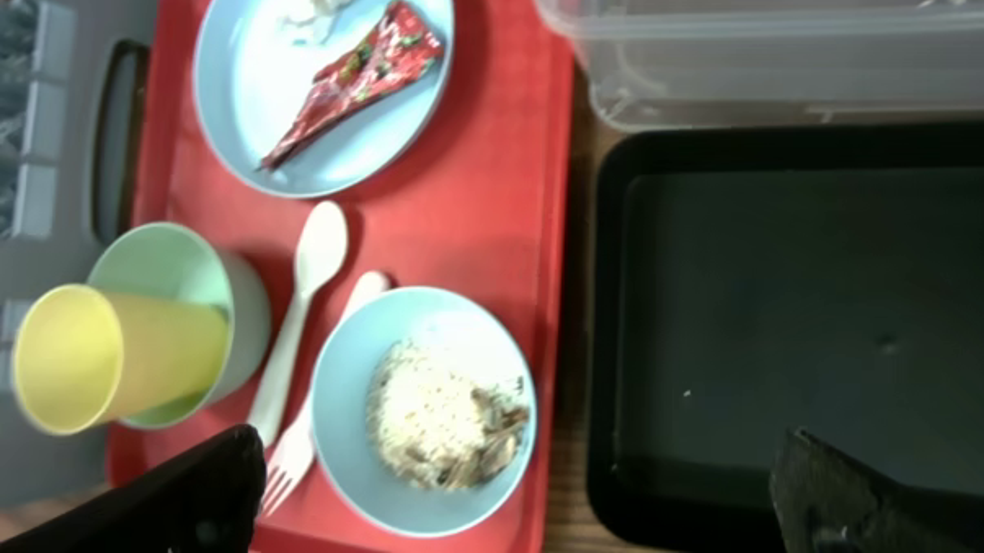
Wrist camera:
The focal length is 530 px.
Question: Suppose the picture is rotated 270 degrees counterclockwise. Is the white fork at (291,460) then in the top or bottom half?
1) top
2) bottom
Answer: 1

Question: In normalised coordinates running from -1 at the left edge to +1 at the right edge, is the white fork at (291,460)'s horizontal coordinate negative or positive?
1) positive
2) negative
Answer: 2

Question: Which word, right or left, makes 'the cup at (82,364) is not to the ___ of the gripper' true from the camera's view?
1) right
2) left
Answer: 1

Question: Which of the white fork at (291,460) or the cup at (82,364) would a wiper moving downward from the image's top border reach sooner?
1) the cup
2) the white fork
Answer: 1

